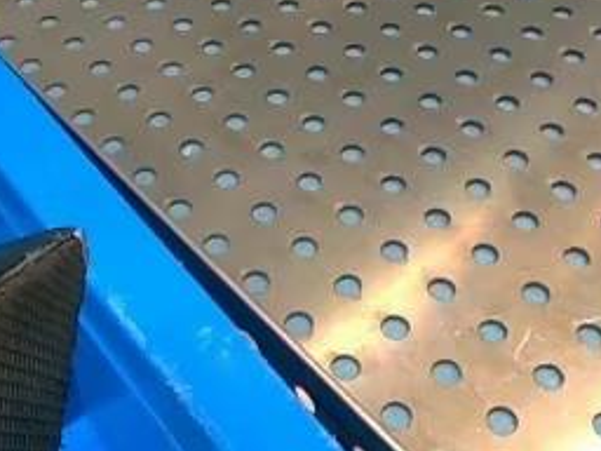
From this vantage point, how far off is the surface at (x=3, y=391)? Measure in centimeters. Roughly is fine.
Roughly 8 cm.
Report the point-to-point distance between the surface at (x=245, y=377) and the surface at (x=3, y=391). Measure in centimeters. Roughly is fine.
approx 5 cm
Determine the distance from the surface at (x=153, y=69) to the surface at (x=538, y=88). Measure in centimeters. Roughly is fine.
About 11 cm apart.
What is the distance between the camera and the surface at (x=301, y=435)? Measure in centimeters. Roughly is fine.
Roughly 12 cm from the viewpoint.
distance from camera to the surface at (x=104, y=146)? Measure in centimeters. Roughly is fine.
Somewhere near 25 cm.
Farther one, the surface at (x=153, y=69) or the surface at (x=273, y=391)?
The surface at (x=153, y=69) sits farther back.
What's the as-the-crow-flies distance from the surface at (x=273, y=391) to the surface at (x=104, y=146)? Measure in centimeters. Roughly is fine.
Just about 15 cm.
